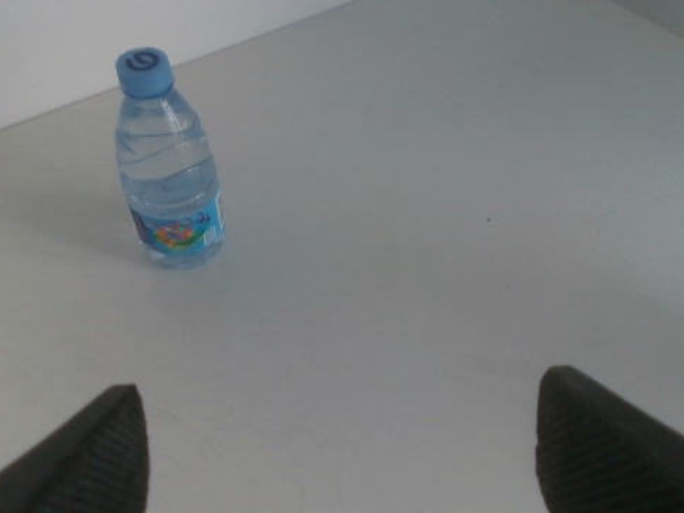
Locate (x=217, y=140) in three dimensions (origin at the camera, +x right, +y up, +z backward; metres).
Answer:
(-0.116, 0.108, -0.598)

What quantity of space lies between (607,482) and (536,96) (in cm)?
61.3

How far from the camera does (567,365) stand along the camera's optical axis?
43.5 centimetres

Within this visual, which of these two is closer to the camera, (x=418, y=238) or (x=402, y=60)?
(x=418, y=238)

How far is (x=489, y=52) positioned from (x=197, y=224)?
1.393 feet

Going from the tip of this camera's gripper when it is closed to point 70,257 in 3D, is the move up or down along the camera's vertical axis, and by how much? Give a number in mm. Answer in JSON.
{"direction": "up", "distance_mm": 31}

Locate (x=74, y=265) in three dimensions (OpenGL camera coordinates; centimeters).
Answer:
(-20.3, -0.7, -48.8)

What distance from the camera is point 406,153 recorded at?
1.938 feet

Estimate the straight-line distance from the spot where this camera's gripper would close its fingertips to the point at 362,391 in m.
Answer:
0.30

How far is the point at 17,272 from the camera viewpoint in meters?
0.48

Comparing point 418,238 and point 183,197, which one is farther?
point 418,238

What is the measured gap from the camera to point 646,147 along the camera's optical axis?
59.8cm

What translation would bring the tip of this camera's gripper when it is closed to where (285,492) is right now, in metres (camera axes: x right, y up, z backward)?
(-0.034, -0.105, -0.254)

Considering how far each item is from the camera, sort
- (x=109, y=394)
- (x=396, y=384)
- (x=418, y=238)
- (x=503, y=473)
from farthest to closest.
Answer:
(x=418, y=238)
(x=396, y=384)
(x=503, y=473)
(x=109, y=394)

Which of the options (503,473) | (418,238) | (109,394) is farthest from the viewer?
(418,238)

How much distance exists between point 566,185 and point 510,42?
0.803 feet

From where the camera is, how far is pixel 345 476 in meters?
0.38

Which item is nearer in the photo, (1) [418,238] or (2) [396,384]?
(2) [396,384]

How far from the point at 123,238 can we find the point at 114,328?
0.290ft

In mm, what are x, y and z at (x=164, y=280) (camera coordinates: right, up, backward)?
(-133, -18, -480)

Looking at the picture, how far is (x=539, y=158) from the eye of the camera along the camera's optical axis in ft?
1.93

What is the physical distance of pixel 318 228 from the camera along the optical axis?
1.709 ft

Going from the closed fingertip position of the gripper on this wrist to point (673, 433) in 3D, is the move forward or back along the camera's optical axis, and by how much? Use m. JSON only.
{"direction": "back", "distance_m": 0.027}

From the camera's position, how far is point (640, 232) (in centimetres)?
52.1

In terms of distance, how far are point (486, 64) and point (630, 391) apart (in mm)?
401

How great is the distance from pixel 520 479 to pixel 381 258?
7.45 inches

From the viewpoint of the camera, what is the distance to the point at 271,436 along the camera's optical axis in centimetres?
39.7
